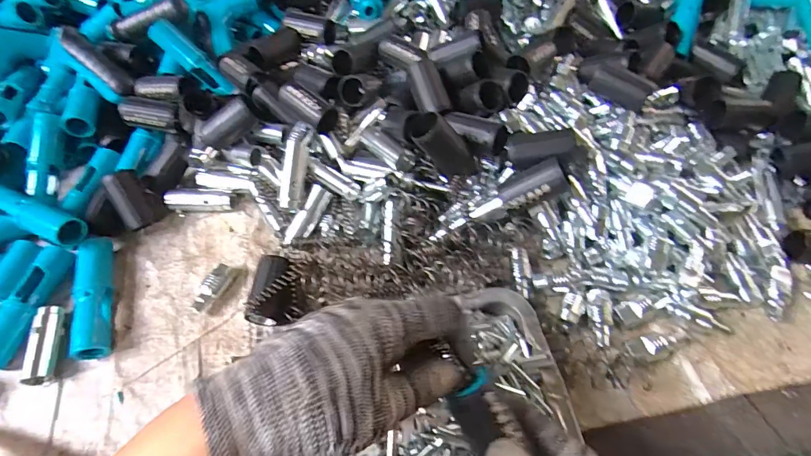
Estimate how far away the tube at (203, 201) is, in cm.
47.3
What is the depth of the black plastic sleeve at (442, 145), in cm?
40.6
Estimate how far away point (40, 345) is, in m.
0.384
